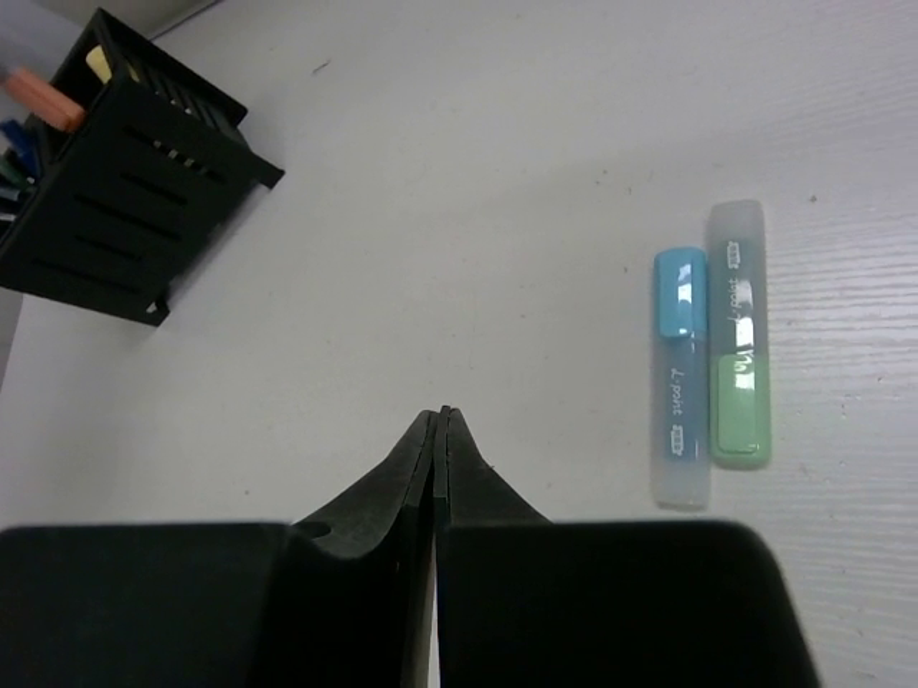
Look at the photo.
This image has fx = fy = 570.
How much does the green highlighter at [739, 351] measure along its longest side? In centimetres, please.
12.0 centimetres
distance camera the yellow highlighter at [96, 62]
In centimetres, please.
39.6 centimetres
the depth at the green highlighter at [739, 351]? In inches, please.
9.4 inches
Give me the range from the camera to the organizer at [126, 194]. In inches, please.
15.8 inches
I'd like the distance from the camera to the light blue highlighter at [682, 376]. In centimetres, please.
25.0 centimetres
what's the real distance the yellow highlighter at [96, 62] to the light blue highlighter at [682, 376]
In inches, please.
17.3 inches
